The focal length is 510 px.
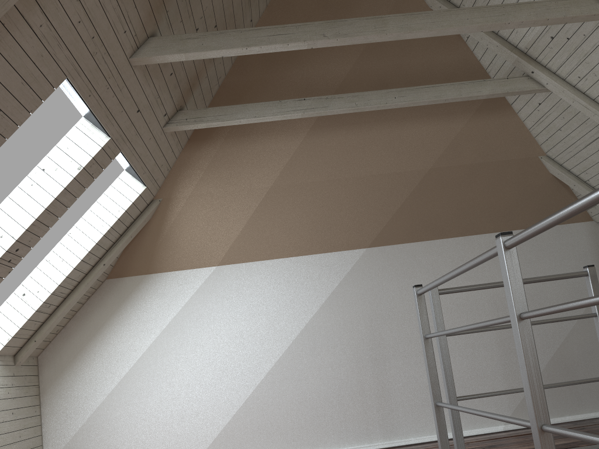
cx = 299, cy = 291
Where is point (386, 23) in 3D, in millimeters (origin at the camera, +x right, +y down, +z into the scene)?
(362, -1108, 2128)

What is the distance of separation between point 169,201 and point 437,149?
5.52 feet

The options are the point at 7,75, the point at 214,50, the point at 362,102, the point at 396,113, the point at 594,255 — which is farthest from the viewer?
the point at 594,255

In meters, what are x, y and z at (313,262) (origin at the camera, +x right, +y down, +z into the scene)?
(0.10, -0.19, 3.43)

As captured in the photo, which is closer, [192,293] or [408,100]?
[408,100]

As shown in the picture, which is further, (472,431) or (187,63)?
(472,431)

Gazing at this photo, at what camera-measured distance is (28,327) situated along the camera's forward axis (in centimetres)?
289

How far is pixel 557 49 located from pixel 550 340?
1788 millimetres

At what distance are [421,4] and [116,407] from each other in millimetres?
2956

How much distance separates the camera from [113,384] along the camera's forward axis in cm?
326

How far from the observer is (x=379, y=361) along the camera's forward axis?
334 centimetres

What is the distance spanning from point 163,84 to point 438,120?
164cm

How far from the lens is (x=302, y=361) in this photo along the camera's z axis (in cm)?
332

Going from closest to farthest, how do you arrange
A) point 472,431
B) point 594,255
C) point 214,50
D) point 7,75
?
1. point 7,75
2. point 214,50
3. point 472,431
4. point 594,255

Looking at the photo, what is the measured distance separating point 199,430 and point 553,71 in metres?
2.87

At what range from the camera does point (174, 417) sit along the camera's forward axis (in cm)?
324

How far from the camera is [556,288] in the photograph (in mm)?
3461

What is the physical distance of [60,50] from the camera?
173cm

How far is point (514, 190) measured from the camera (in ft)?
11.1

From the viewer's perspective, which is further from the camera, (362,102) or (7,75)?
(362,102)

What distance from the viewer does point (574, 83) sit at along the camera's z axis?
269 cm

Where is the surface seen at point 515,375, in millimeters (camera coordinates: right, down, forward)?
(1410, 548, 3365)

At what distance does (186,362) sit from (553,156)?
8.76ft
